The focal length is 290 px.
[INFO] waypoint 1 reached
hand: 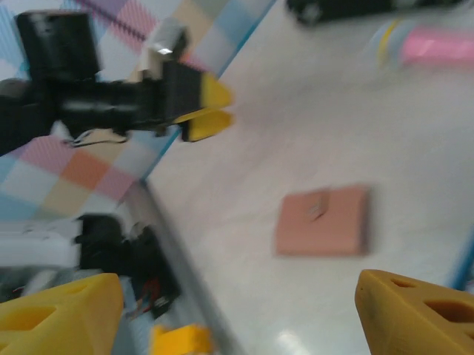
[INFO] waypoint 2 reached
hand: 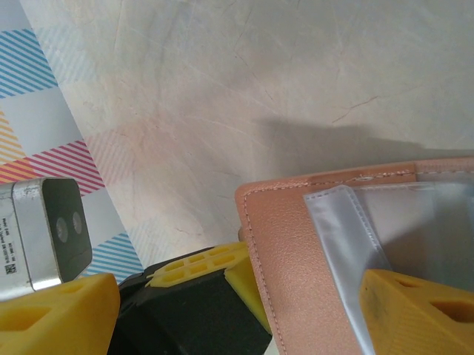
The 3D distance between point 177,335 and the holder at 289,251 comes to 6 cm.
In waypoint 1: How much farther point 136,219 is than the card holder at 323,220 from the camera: 35 cm.
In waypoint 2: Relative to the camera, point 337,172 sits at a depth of 9 cm.
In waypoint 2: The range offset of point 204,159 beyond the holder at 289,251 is 7 cm.
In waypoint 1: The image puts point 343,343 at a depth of 27 cm.
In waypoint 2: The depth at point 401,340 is 7 cm.
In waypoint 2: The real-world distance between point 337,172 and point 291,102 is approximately 3 cm.
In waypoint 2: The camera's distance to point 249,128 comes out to 13 cm.
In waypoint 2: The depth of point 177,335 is 11 cm.
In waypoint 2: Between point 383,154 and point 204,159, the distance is 11 cm.
